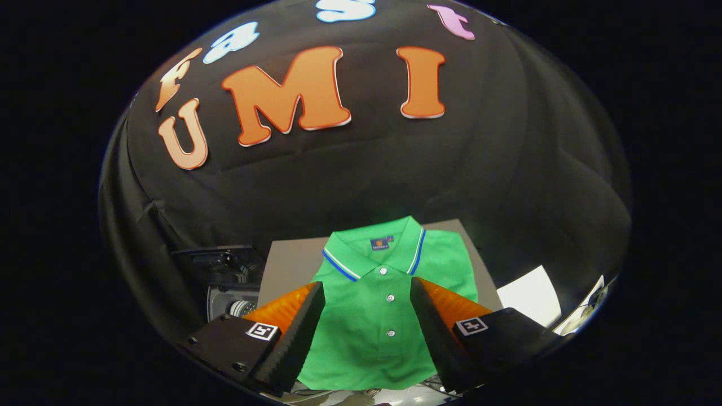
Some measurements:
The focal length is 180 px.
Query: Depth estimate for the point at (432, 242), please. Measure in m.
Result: 0.307 m
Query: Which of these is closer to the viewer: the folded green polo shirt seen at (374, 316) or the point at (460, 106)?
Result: the folded green polo shirt seen at (374, 316)
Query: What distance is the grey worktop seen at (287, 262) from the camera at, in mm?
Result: 308 mm
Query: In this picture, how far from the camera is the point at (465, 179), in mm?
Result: 744 mm
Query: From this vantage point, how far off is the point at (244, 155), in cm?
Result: 55.1 cm
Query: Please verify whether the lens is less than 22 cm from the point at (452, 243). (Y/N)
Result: N
